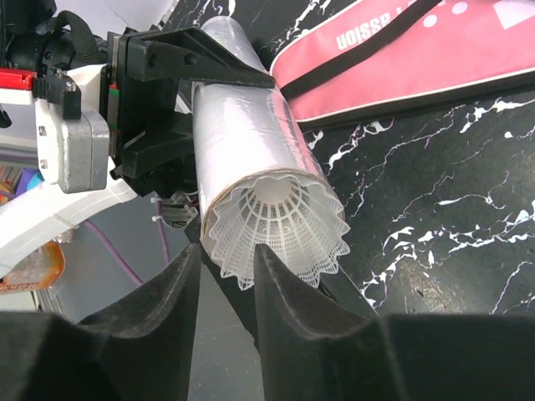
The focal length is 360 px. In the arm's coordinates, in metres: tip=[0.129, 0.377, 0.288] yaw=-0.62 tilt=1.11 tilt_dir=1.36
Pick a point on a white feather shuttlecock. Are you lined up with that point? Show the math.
White feather shuttlecock: at (280, 210)
Where the gripper would land if lowered vertically: (286, 250)
Error right in the image ≈ -0.007 m
Error up in the image ≈ 0.021 m
Image right, in the arm's axes = (cos(yaw), sin(yaw)) = (cos(-0.62), sin(-0.62)) = (0.814, -0.581)
Image up, in the arm's axes = (-sin(yaw), cos(yaw)) = (0.581, 0.814)
Move = error right × image right + error up × image up = -0.007 × (0.814, -0.581) + 0.021 × (0.581, 0.814) = (0.007, 0.021) m
Goal = tip + move = (0.129, 0.377) + (0.007, 0.021) = (0.136, 0.398) m
Length of the move = √(0.007² + 0.021²) = 0.022 m
Lined up (within 0.02 m)? 0.022 ≥ 0.02, so no
